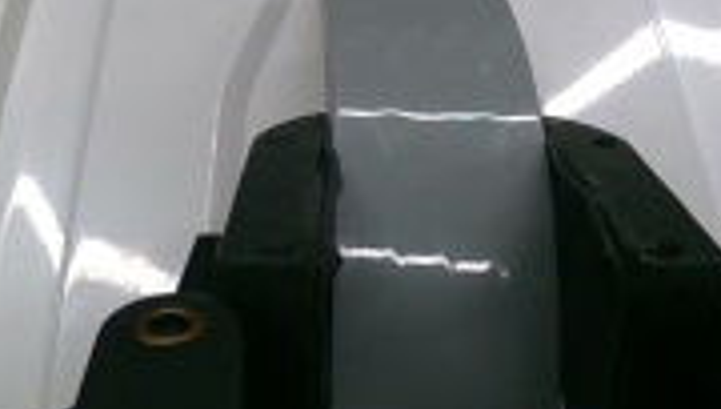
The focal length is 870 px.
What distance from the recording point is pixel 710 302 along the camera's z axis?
78 mm

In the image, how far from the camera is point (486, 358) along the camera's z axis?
95 millimetres

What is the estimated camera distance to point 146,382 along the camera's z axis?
0.067 meters

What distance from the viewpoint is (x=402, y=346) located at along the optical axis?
94 mm

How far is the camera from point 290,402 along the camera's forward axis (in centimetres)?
8.2

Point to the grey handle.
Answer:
(426,150)
